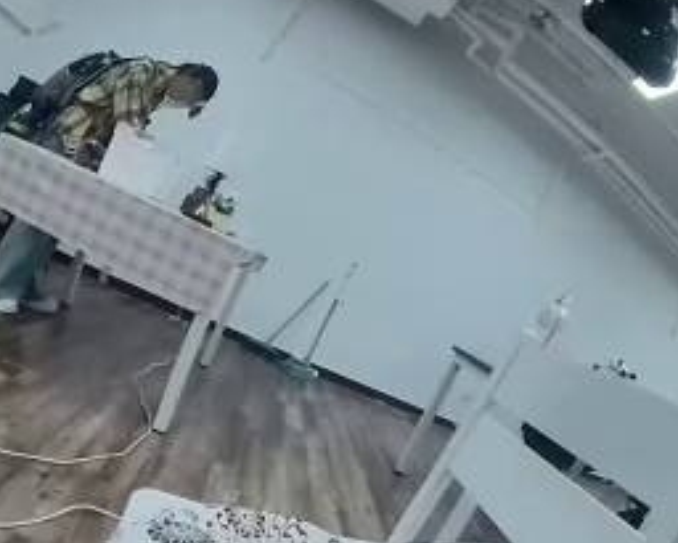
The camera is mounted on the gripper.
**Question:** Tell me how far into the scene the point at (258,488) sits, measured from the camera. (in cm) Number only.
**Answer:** 130.8

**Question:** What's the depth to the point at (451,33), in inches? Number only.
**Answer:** 127.1

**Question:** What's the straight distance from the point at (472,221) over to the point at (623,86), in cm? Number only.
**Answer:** 186.7

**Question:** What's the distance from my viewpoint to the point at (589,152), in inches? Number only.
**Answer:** 116.4

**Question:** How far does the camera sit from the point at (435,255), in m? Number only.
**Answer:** 3.292

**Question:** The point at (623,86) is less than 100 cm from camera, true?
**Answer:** Nope

